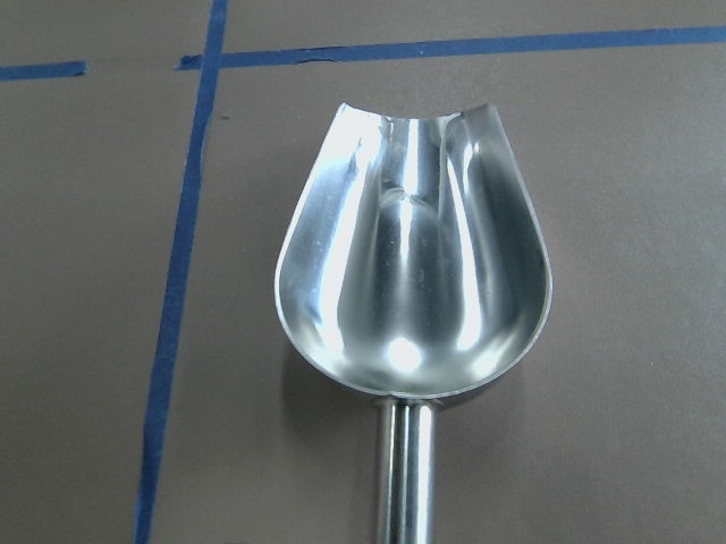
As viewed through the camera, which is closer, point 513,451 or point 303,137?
point 513,451

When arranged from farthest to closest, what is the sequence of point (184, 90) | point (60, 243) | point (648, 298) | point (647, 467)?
point (184, 90)
point (60, 243)
point (648, 298)
point (647, 467)

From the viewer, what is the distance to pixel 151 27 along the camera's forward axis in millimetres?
298

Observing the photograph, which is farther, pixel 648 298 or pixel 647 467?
pixel 648 298

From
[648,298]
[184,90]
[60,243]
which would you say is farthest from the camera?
[184,90]

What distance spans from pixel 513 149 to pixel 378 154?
6.6cm

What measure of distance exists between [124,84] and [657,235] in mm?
279

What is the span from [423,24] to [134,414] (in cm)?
24.0

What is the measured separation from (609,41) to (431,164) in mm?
122

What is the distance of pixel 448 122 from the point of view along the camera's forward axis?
0.799 feet

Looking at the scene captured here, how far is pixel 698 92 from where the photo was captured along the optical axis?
0.830ft

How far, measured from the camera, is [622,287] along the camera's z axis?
22.3 cm

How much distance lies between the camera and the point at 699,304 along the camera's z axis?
218mm

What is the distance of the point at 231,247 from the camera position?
9.67 inches

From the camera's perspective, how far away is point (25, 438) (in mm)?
222

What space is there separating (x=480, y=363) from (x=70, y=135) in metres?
0.239

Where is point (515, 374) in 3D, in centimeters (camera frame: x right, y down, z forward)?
(6.2, 4.3, 21.4)

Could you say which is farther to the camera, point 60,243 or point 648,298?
point 60,243

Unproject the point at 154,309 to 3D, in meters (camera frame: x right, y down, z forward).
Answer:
(-0.095, 0.018, 0.238)

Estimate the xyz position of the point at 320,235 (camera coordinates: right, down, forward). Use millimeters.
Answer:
(-18, -15, 220)

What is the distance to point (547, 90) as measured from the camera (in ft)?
0.855

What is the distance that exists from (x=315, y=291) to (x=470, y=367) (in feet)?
0.222

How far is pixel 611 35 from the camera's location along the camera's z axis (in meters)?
0.269
